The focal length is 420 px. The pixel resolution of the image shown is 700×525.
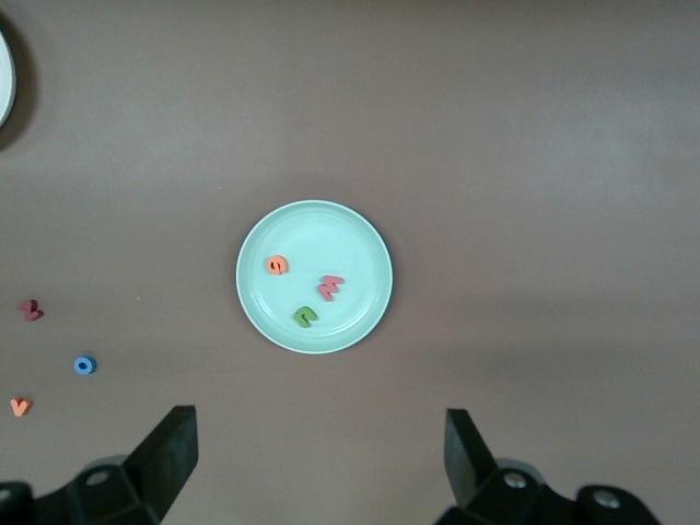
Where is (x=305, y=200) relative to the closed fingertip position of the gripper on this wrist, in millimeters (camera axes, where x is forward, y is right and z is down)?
(358, -47, -138)

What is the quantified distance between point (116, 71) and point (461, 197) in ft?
1.52

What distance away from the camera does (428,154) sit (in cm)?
53.7

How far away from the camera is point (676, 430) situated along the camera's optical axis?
589mm

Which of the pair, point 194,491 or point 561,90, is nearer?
point 561,90

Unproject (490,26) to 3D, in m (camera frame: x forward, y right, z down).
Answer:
(0.514, 0.169, -0.291)

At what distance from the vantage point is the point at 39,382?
590mm

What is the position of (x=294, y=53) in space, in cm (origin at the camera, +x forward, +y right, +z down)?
(52.1, -7.2, -26.1)

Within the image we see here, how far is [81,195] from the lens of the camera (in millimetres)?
550

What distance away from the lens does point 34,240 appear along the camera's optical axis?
1.837 feet

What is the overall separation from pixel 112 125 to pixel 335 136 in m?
0.29

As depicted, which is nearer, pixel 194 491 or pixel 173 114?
pixel 173 114

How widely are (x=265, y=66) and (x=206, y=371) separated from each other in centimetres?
41.1

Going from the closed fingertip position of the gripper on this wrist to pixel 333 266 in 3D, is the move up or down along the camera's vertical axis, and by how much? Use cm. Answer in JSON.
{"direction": "up", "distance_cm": 5.7}

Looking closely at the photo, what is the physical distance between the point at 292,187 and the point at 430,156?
0.591 ft

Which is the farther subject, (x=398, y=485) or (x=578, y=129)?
(x=398, y=485)

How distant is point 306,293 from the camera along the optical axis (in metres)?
0.56

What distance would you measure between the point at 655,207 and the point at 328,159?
1.404 feet

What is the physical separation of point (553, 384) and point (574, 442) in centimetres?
9.4

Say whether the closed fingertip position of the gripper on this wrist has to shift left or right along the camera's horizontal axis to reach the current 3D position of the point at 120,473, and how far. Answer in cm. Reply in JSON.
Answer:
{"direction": "left", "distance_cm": 5.0}

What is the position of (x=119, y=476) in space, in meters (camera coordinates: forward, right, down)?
(0.109, -0.060, 0.055)

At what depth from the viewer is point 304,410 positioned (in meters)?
0.59

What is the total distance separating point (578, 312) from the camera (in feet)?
1.86

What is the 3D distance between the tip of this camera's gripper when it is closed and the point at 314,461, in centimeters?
49.4

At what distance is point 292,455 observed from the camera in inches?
23.71
